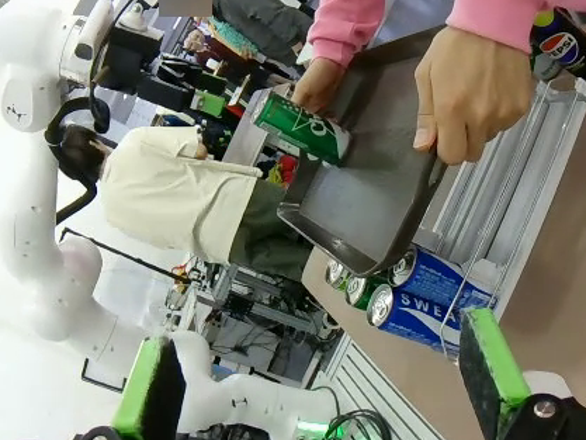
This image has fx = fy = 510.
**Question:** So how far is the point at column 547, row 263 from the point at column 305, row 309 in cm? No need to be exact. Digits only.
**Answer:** 260

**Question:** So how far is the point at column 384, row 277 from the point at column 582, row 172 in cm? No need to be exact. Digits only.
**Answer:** 27

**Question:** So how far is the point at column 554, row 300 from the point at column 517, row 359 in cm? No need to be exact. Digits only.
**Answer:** 8

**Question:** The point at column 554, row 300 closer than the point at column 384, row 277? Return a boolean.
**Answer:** true

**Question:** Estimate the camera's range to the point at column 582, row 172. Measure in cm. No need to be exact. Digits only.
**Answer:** 53

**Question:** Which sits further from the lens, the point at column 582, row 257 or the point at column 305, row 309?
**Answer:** point at column 305, row 309

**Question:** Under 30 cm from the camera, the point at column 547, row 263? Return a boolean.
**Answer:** false

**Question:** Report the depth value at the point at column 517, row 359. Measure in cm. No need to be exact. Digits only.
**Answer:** 52

